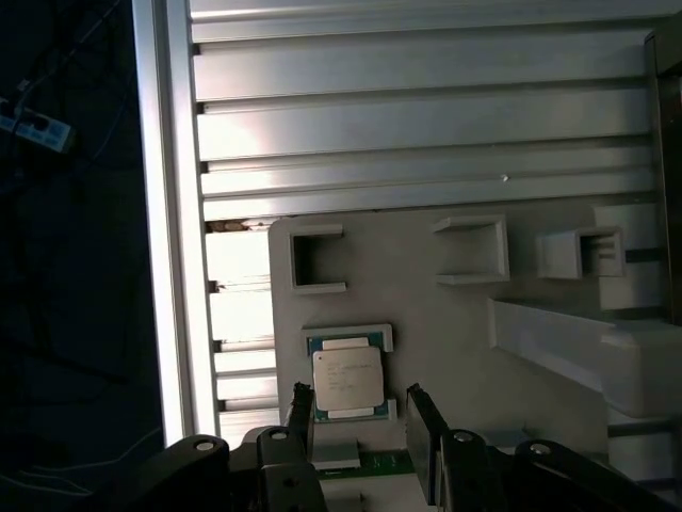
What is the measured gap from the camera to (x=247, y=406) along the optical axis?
283 mm

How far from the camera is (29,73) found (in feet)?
3.616

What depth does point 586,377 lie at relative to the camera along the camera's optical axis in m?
0.167

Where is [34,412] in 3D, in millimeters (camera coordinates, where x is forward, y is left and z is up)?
(1105, 806, -392)

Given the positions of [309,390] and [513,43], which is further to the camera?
[513,43]

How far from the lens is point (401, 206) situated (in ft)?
0.926

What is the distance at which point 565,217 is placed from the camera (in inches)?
11.06

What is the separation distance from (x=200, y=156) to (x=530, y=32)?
237mm

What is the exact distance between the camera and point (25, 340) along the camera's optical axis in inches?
43.16

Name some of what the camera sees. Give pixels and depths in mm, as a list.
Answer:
- light grey fixture plate (426,320): 277 mm
- cpu (347,382): 260 mm

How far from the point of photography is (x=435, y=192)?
283mm

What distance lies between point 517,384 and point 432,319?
0.237 ft

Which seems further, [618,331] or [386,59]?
[386,59]

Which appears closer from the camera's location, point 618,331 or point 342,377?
point 618,331

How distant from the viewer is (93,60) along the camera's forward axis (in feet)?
3.635

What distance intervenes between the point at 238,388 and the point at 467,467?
0.216 metres

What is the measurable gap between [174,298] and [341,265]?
0.370 feet

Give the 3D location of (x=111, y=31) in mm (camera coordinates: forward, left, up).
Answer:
(1108, 604, 617)
